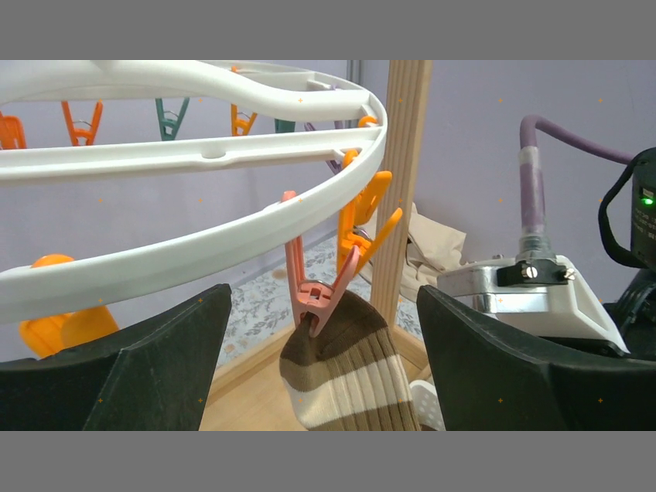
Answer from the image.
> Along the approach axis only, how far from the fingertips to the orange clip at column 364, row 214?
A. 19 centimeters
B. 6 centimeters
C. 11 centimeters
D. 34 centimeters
B
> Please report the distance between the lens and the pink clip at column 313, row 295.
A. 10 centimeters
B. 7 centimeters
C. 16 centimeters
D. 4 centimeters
C
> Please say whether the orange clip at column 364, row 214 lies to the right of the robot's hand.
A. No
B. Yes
B
